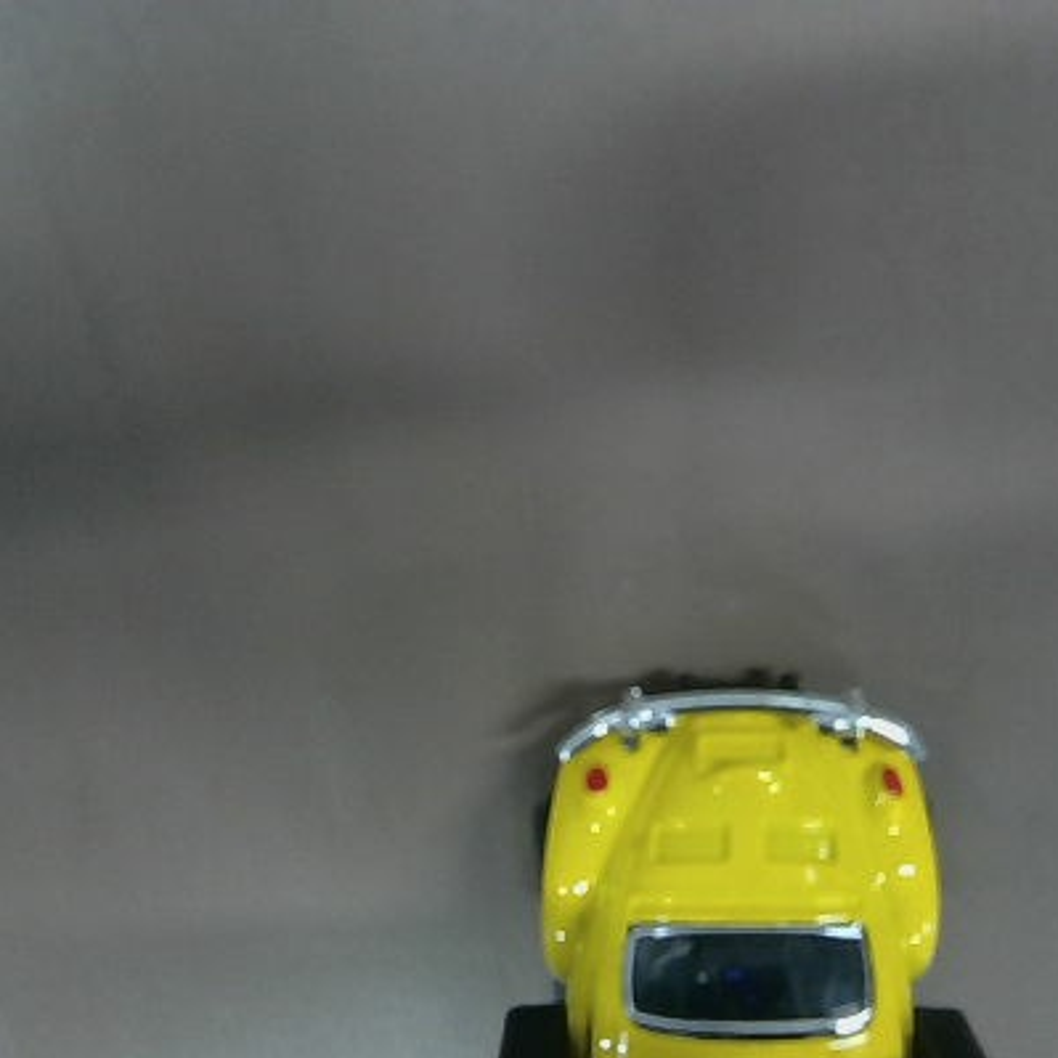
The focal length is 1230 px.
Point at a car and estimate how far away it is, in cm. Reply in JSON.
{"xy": [738, 881], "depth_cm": 13.6}
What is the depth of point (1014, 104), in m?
0.122
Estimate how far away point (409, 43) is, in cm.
12.0
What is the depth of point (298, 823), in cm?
15.9
